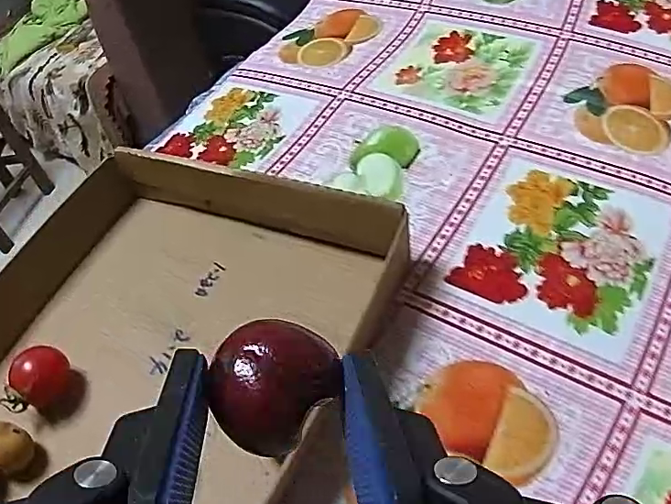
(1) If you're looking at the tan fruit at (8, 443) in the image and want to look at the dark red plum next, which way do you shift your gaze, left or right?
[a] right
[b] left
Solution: a
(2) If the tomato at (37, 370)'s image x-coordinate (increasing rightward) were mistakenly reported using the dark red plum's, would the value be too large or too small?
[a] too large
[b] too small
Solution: a
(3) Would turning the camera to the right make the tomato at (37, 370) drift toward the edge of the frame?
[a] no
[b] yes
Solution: b
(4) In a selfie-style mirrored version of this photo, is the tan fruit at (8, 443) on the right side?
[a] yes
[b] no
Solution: a
